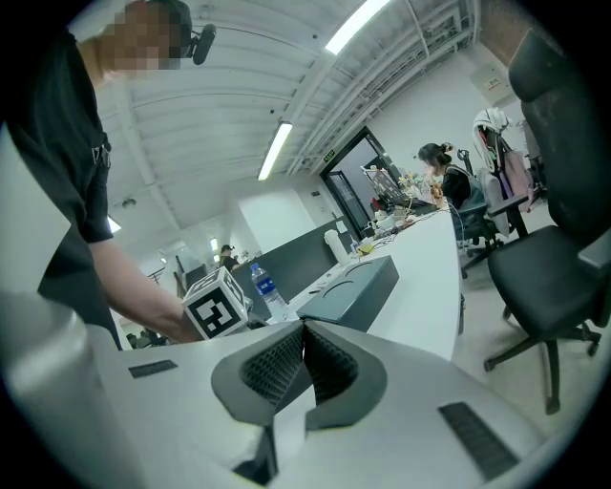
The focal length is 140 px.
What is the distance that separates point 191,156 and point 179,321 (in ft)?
8.072

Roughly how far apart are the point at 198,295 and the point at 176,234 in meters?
3.967

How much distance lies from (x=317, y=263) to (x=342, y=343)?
683 millimetres

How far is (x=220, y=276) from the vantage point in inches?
6.86

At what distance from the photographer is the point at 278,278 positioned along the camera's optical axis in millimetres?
621

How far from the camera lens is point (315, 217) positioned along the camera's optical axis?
3534mm

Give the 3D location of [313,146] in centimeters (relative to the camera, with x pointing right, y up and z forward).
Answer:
(17.3, 215.9, 273.4)

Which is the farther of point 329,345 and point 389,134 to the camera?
point 389,134

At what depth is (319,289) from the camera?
605mm

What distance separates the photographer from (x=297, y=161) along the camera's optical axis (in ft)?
9.869

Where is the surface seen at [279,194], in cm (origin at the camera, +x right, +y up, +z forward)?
(-59.6, 119.6, 313.7)

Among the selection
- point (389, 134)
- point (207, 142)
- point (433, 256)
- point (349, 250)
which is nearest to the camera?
point (433, 256)

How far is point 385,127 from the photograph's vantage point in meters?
2.373

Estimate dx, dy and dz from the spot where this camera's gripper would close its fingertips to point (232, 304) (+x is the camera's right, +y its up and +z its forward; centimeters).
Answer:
(-8.5, -1.9, 5.7)

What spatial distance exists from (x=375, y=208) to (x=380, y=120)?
9.530ft

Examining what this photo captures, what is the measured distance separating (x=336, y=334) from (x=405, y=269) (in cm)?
39.3

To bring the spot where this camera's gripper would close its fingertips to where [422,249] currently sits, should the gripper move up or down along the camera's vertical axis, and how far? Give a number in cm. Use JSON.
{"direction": "up", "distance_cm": 4.4}

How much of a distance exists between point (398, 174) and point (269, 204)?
2.943 metres

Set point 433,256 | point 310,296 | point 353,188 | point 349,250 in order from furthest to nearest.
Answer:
point 353,188
point 349,250
point 310,296
point 433,256

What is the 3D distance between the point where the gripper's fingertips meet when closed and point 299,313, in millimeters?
237

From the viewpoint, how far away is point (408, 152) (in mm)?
2323

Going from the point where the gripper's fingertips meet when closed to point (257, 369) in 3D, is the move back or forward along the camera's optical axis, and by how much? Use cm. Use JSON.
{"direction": "back", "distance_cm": 5.1}

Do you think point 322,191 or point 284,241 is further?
point 322,191

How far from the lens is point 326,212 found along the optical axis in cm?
379.7

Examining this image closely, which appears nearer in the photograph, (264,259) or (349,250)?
(264,259)

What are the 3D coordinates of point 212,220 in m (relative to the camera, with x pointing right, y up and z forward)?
(-2.412, 0.699, 3.335)

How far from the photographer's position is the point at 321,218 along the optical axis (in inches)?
142.72
